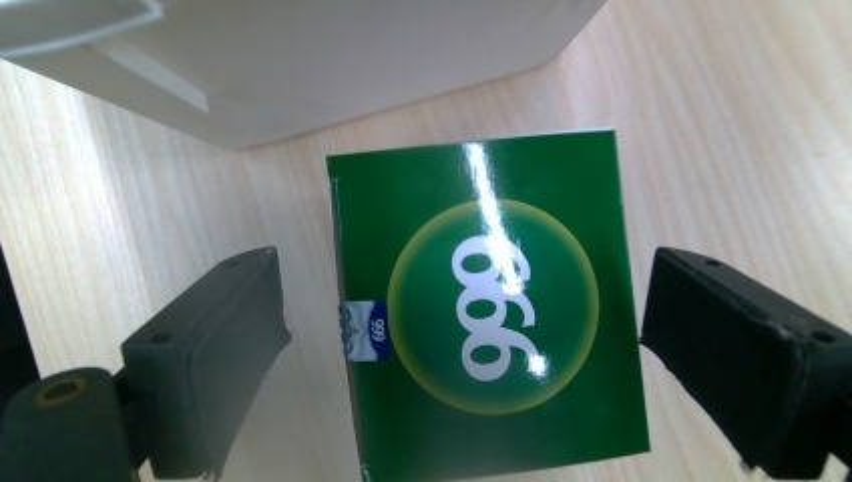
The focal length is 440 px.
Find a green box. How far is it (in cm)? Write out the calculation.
Pixel: (489, 318)
Opposite edges: (343, 322), (629, 291)
Size in the image = sqrt((629 - 343)**2 + (322 - 291)**2) = 288 px
Actual size ~ 7.3 cm
Depth = focal length * actual size / size in the image = 440 * 7.3 / 288 = 11.2 cm
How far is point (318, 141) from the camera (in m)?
0.188
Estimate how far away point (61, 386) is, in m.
0.060
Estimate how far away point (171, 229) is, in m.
0.186
